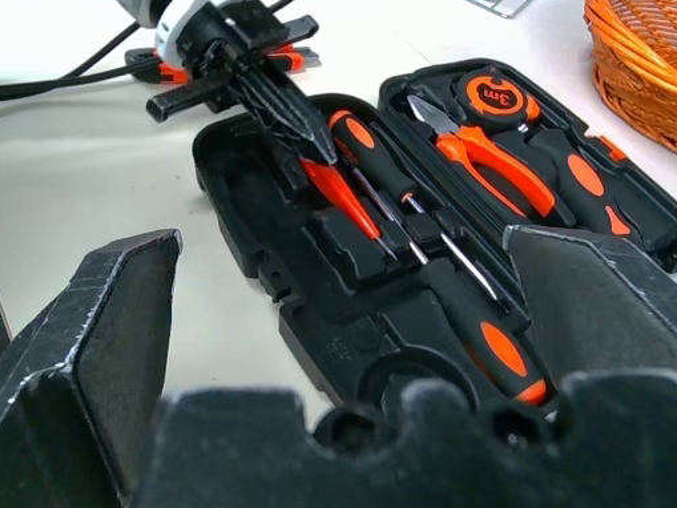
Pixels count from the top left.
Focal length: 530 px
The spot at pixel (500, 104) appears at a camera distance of 39 cm.
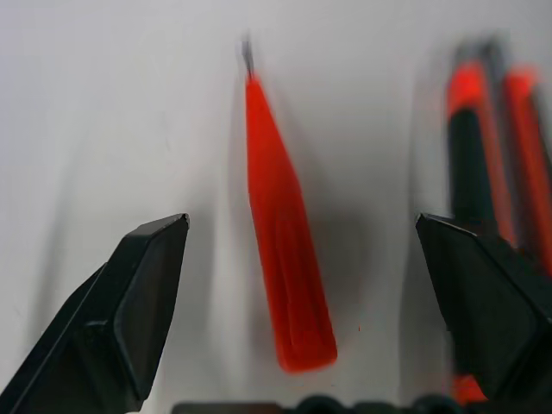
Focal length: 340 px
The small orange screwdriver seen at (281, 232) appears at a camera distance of 10 cm.
